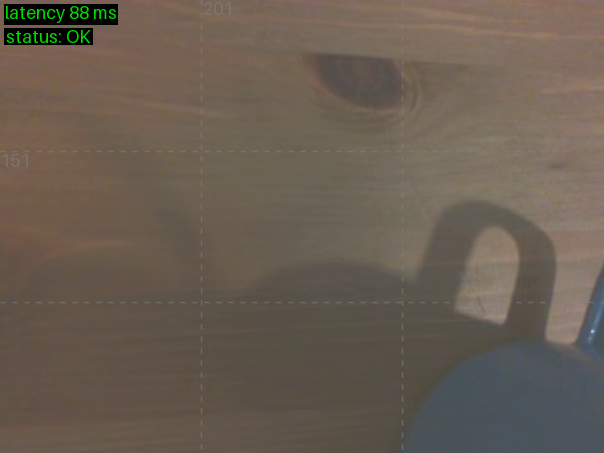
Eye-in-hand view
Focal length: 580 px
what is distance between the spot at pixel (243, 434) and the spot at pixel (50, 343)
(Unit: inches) It comes to 2.0 inches.
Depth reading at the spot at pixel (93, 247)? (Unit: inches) Estimated at 5.5 inches.
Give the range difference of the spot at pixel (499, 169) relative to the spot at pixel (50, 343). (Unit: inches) It's 1.1 inches farther away.
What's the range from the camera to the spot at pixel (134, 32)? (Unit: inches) It's 5.6 inches away.
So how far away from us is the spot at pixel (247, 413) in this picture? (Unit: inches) About 5.8 inches.
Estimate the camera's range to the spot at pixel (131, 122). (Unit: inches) About 5.6 inches.
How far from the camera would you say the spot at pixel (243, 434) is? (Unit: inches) Depth: 5.7 inches.
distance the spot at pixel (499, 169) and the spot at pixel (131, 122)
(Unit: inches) Somewhere around 3.9 inches.
